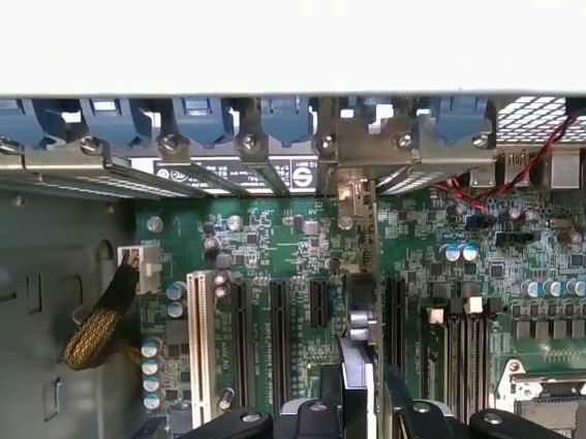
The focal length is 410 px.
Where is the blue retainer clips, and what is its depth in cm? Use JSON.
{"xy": [284, 119], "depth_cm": 9.4}
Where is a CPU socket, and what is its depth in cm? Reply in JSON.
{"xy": [563, 403], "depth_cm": 22.5}
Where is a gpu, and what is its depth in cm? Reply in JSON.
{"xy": [357, 356], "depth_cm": 14.3}
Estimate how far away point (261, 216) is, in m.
0.21
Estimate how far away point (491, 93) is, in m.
0.07
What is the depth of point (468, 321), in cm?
21.6
